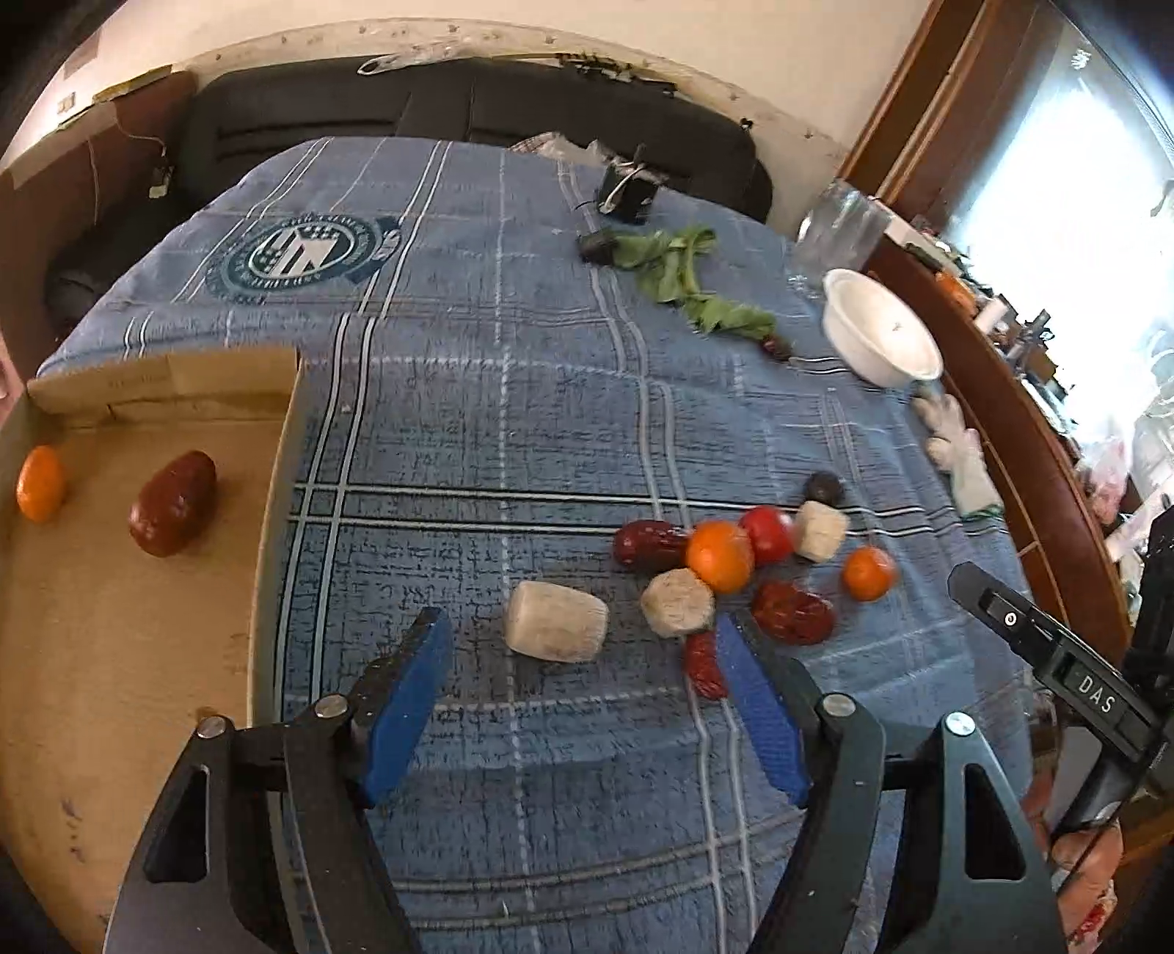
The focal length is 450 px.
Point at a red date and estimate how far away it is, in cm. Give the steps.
Position in the image: (642, 544)
Edge pixels: (613, 542), (684, 550)
Apparent size = sqrt((684 - 613)^2 + (550 - 542)^2) = 71 px
Physical size: about 3.0 cm
Depth = focal length * physical size / apparent size = 450 * 3.0 / 71 = 19.0 cm
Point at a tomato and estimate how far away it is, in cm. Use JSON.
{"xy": [719, 551], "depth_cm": 17.8}
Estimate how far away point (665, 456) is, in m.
0.230
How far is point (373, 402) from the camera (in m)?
0.196
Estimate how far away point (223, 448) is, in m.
0.152
